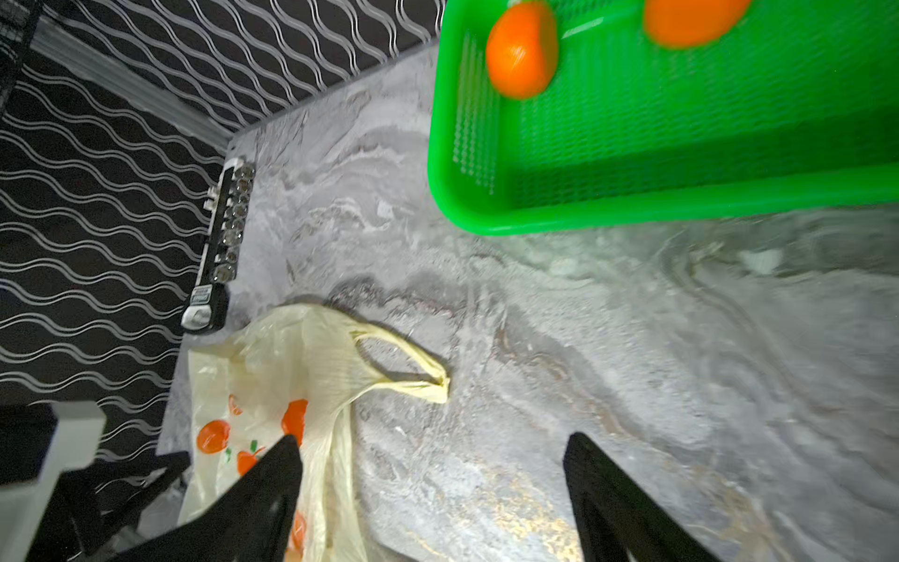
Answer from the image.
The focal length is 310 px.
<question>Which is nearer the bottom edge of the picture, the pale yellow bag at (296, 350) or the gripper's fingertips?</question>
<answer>the gripper's fingertips</answer>
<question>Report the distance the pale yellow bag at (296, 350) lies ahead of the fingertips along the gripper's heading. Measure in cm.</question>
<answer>approximately 25 cm</answer>
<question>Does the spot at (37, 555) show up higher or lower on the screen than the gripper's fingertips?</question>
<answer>lower</answer>
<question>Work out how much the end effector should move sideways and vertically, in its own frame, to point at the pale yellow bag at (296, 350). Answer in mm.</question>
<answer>left 180 mm; down 169 mm</answer>
